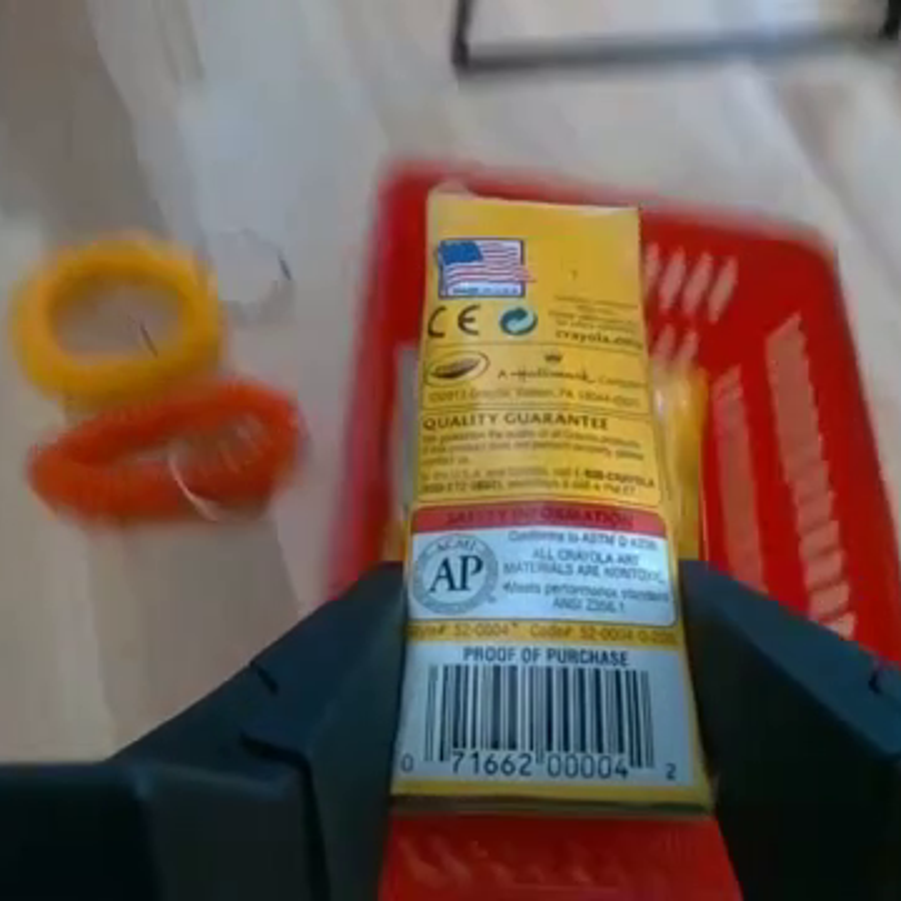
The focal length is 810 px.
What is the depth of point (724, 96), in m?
0.322
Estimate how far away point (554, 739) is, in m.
0.089
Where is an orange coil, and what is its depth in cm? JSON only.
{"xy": [93, 476], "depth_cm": 19.5}
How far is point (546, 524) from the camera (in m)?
0.103
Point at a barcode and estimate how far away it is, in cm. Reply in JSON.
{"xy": [511, 709], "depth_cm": 9.0}
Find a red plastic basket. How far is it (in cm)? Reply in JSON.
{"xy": [739, 274], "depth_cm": 21.0}
